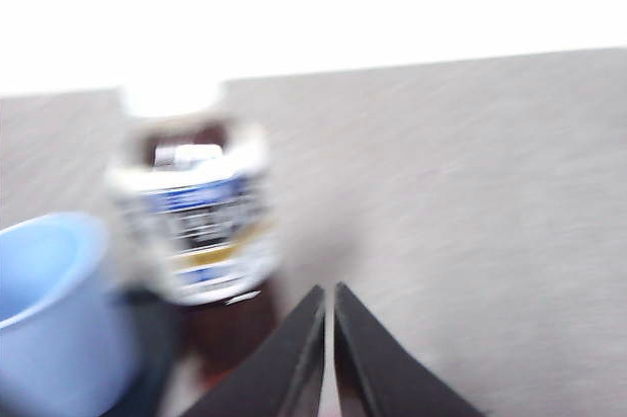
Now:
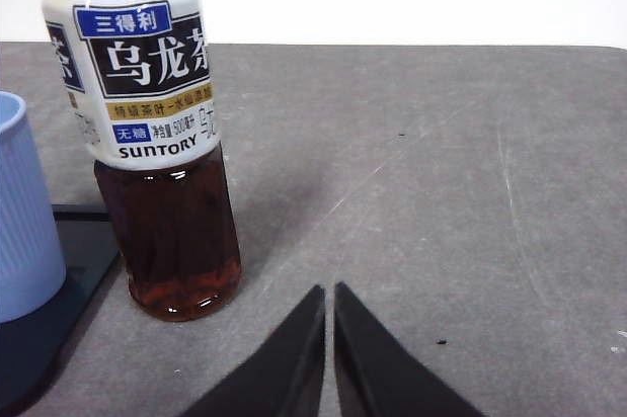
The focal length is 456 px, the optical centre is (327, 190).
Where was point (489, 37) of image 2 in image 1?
[506, 48]
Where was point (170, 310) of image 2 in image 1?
hidden
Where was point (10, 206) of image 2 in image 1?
[88, 330]
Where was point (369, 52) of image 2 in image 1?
[385, 72]
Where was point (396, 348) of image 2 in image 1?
on the gripper
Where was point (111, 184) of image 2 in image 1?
[180, 311]
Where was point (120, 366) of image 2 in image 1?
out of view
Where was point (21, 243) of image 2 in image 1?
[99, 355]
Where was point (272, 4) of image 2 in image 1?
[287, 36]
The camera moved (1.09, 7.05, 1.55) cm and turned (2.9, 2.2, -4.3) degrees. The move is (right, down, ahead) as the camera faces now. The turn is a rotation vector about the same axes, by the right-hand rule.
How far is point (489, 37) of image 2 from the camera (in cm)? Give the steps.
In image 1: (506, 48)
Lens distortion: small
Corrected for the turn = (506, 48) rotated by (-2.9, -2.2, 4.3) degrees = (493, 87)
Parallax in y = 87 − 37 = 50 px
Pixels from centre = 87 − 190 = -103 px
Depth = (focal length × move down − pixels from centre × move ahead) / parallax = (456 × 7.05 − (-103) × 1.55) / 50 = (3214.8 − (-159.65)) / 50 = 3374.45 / 50 = 67.5 cm
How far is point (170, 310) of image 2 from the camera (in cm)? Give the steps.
In image 1: hidden, so can't triangulate
Depth by eye ≈ 25.7 cm
